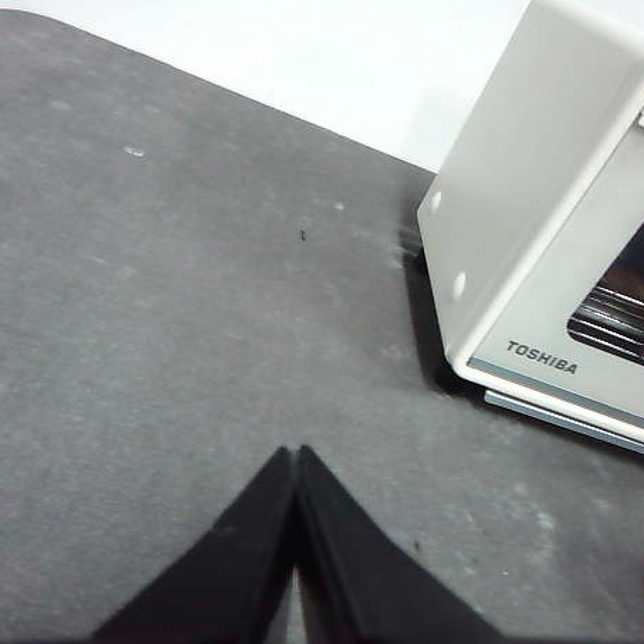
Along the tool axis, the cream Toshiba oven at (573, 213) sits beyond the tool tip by 18.1 cm.
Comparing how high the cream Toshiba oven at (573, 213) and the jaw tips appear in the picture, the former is higher.
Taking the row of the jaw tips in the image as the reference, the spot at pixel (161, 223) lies above it.
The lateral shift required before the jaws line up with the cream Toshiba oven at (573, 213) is 12.6 cm right.
